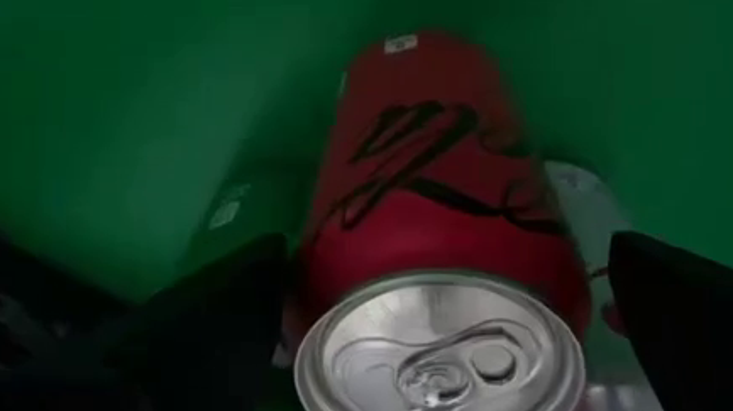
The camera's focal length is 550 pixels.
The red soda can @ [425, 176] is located 1.8 centimetres from the end effector's fingertips.
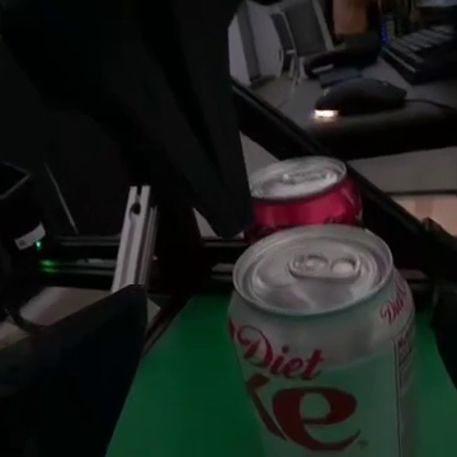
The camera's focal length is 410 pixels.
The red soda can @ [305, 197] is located 9.5 centimetres from the end effector's fingertips.
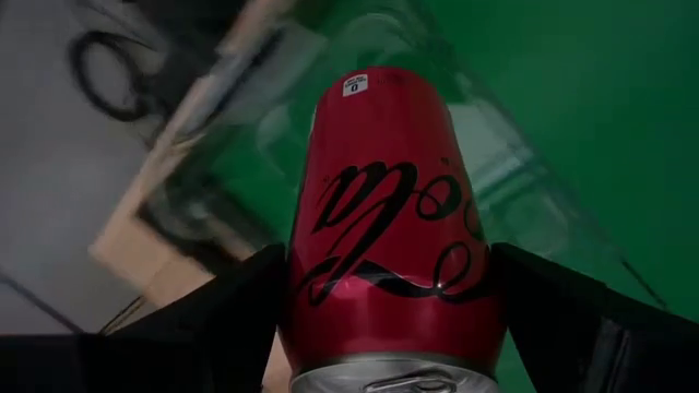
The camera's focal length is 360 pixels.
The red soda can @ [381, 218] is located 2.8 centimetres from the end effector's fingertips.
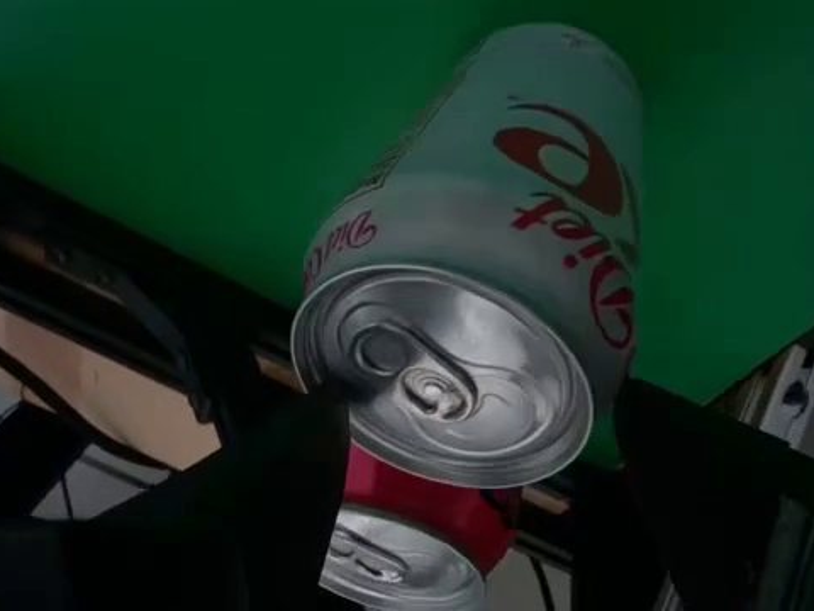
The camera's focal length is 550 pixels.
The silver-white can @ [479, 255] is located 3.4 centimetres from the end effector's fingertips.
